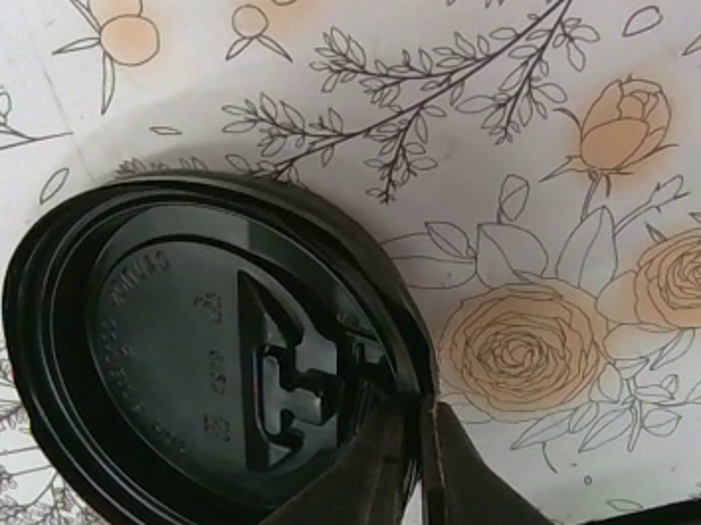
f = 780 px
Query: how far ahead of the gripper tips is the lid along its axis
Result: Approximately 2.0 cm.
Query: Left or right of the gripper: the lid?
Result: Going by the photo, left.
